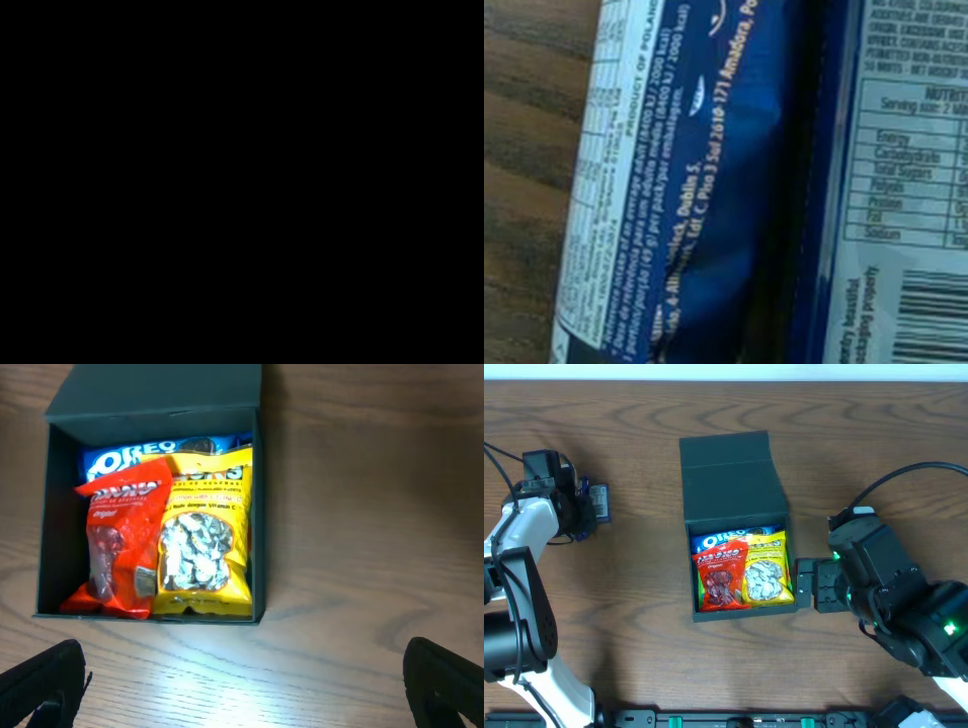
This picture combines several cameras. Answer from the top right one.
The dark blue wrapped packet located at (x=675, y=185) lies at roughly 0.082 m from the camera.
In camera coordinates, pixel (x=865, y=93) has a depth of 0.089 m.
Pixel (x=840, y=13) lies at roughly 0.089 m from the camera.
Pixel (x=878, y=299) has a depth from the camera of 0.092 m.
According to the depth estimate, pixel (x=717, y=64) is 0.082 m from the camera.
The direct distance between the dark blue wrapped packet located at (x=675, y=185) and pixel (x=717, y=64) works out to 0.015 m.
